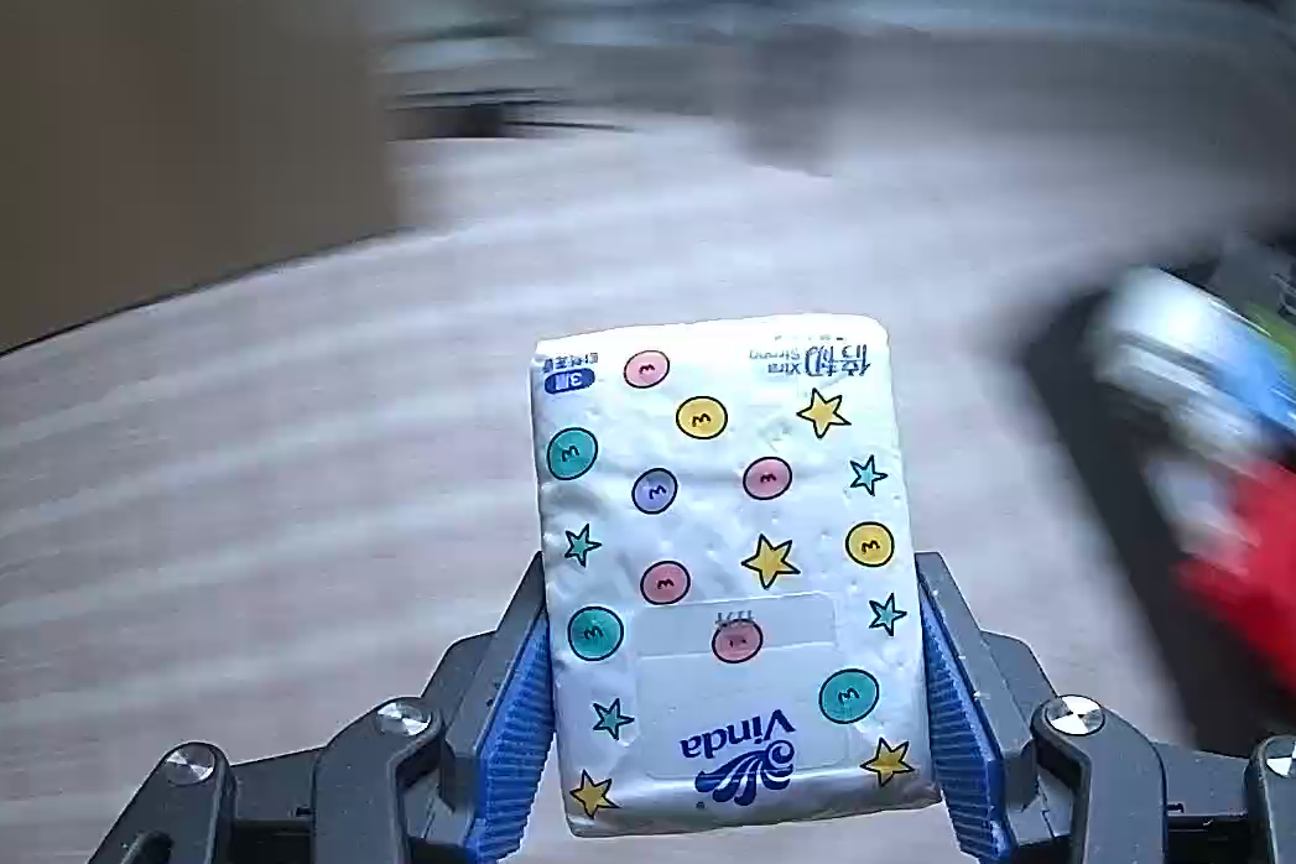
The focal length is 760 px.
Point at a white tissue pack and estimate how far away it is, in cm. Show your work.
Position in the image: (735, 640)
Endpoints: (545, 590), (912, 555)
Size in pixels = sqrt((912 - 545)^2 + (590 - 555)^2) = 369 px
Real size: about 5.1 cm
Depth = focal length * real size / size in pixels = 760 * 5.1 / 369 = 10.5 cm
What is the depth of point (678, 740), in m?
0.092
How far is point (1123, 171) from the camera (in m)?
0.428
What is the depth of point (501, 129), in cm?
33.4
